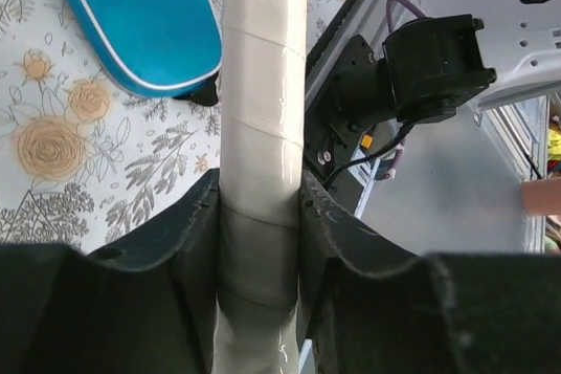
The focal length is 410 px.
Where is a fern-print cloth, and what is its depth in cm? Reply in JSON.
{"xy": [44, 154], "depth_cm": 25.3}
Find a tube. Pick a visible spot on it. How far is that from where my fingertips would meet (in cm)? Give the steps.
Where the fingertips would meet: at (257, 180), depth ≈ 14.9 cm
Tube: at (265, 13), depth ≈ 11.7 cm
Ahead = object depth - fingertip depth = 11.7 - 14.9 = -3.2 cm
Right of the fingertips ≈ 0.3 cm
Down from the fingertips ≈ -5.2 cm
Distance = sqrt(ahead^2 + right^2 + down^2) = sqrt((-3.2)^2 + 0.3^2 + (-5.2)^2) = 6.1 cm
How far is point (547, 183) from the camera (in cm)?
71.1
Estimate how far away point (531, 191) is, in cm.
72.6
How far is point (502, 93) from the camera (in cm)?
67.1
